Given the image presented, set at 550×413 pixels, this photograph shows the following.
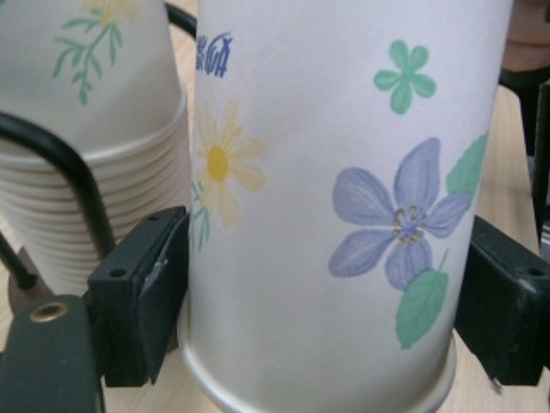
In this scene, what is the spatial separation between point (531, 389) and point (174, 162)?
215 mm

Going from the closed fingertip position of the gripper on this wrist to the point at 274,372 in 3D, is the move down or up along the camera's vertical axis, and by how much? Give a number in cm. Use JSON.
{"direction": "down", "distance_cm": 1.9}

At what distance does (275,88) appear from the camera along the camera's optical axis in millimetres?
48

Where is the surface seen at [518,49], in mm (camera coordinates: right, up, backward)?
(110, 71, -168)

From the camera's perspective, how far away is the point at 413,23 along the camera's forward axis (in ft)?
0.145

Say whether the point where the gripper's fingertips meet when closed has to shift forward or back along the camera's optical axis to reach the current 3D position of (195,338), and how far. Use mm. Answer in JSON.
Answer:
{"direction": "back", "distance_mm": 44}

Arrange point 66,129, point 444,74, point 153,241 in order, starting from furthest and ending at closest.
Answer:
1. point 66,129
2. point 153,241
3. point 444,74

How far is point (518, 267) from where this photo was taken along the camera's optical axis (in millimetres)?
62

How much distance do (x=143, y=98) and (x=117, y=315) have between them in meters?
0.065

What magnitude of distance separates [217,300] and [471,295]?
47 mm

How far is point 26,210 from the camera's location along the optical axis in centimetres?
11.5

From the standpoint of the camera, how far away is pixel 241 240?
0.181ft

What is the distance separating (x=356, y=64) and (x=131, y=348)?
58 millimetres

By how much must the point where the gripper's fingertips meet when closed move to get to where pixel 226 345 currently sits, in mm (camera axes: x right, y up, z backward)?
(-17, -16, 51)

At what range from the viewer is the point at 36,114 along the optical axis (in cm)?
9.1

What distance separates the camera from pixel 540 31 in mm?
156

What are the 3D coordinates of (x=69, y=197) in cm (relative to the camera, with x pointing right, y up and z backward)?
(-6.0, 0.3, -10.8)

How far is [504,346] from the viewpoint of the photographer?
0.061m

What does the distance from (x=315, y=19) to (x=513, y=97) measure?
49.8 centimetres

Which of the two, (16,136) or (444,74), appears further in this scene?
(16,136)

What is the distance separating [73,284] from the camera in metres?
0.145

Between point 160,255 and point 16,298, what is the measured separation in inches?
5.76

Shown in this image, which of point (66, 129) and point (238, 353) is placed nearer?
point (238, 353)

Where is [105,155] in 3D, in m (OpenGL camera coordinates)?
(-0.048, 0.014, -0.105)

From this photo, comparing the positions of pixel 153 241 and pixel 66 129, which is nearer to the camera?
pixel 153 241

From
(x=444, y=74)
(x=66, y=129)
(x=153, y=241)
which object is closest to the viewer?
(x=444, y=74)

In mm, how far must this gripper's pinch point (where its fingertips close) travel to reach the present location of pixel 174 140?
53
